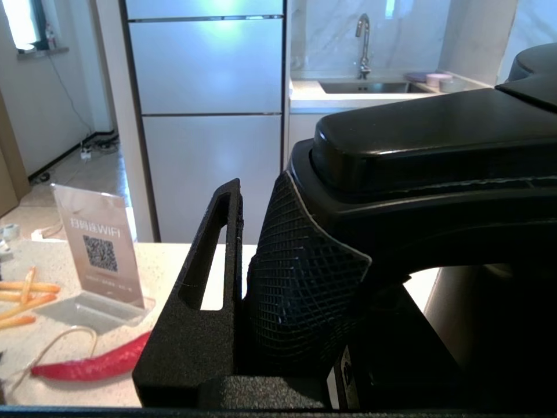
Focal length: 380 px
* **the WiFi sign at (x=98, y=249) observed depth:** 429 millimetres
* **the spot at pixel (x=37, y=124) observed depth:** 3007 millimetres
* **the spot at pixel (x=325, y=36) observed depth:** 2069 millimetres
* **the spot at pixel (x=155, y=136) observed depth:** 1719 millimetres
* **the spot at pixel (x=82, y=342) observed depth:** 407 millimetres
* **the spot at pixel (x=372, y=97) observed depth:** 1694 millimetres
